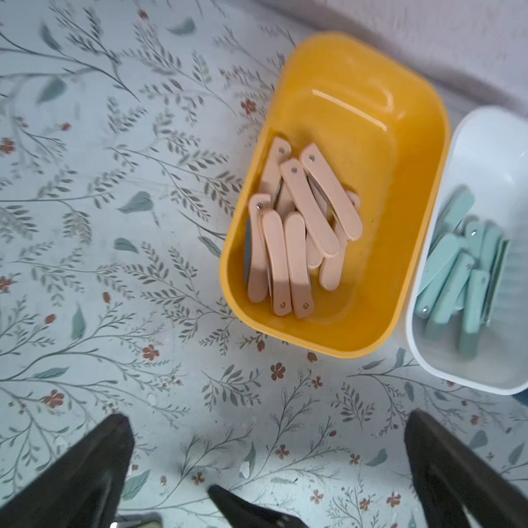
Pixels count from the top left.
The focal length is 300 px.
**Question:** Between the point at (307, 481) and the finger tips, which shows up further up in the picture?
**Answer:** the finger tips

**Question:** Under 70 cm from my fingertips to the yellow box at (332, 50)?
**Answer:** yes

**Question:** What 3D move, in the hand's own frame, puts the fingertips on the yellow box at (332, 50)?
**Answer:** right 4.9 cm / up 12.6 cm / forward 24.5 cm

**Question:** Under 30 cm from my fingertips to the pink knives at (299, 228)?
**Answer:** yes

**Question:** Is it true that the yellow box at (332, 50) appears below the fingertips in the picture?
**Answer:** no

